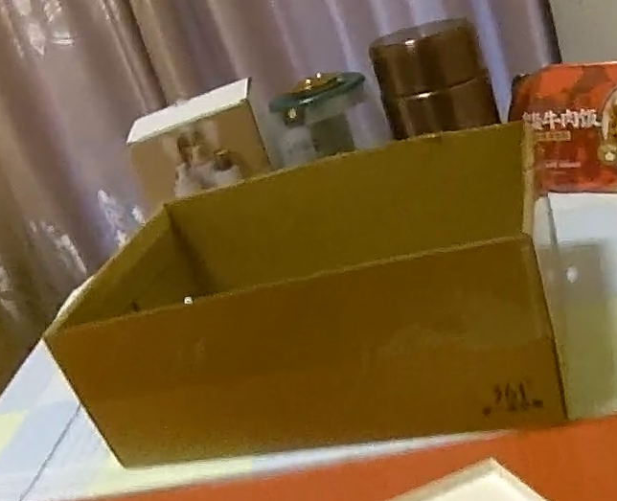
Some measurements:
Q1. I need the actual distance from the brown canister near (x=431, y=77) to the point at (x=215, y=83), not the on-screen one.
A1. Roughly 1037 millimeters.

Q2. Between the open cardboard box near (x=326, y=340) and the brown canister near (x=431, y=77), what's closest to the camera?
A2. The open cardboard box, by the look of it.

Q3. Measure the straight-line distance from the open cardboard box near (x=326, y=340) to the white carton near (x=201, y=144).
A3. That's roughly 362 millimeters.

